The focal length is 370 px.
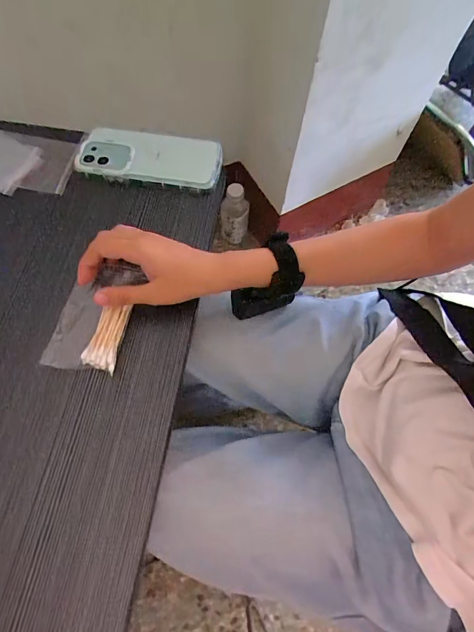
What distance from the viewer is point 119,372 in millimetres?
370

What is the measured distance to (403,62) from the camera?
61.0cm

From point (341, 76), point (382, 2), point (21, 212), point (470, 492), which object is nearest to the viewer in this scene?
point (470, 492)

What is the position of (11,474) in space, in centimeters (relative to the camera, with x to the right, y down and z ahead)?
(-23.3, 16.4, 37.8)

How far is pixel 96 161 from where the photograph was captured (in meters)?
0.417

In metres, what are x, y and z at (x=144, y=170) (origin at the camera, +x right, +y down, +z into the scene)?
(-0.107, -0.168, 0.422)

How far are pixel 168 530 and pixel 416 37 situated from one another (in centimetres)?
76.4

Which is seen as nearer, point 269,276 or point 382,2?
point 269,276

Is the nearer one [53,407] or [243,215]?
[53,407]

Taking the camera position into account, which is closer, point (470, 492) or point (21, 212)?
point (470, 492)

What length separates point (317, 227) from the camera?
3.162 ft

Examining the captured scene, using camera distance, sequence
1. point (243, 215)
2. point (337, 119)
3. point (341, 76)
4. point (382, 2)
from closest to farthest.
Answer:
point (382, 2) → point (341, 76) → point (337, 119) → point (243, 215)

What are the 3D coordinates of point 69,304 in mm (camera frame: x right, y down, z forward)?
(-167, -12, 365)

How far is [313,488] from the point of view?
35.8 cm

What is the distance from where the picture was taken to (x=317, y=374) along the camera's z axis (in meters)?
0.418

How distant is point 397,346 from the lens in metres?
0.398

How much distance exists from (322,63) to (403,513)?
58.9 cm

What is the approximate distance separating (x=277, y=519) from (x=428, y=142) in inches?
39.76

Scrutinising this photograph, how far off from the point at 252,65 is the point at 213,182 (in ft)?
0.625

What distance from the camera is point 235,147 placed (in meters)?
0.752

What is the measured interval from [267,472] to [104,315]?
0.221 metres

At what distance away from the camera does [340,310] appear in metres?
0.425

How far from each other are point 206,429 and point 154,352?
10.3 cm
